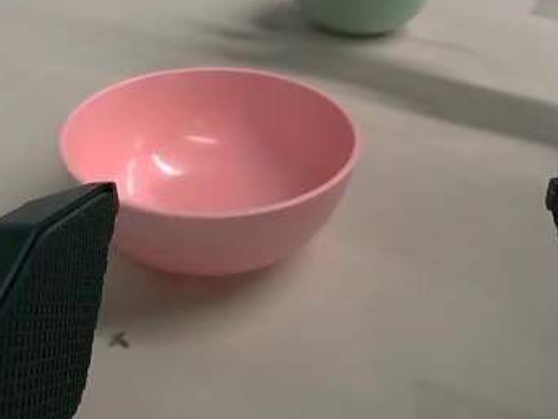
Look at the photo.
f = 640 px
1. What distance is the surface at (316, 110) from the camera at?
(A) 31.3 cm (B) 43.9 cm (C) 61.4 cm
A
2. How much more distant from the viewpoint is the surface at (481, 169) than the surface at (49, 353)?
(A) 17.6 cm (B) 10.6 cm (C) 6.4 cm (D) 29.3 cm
D
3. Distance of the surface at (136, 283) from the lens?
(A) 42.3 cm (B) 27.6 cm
B
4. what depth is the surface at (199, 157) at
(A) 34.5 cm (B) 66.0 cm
A
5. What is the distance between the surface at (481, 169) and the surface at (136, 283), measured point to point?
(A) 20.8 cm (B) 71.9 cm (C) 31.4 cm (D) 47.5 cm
A
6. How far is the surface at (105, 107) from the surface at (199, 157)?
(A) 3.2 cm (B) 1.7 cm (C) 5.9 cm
C
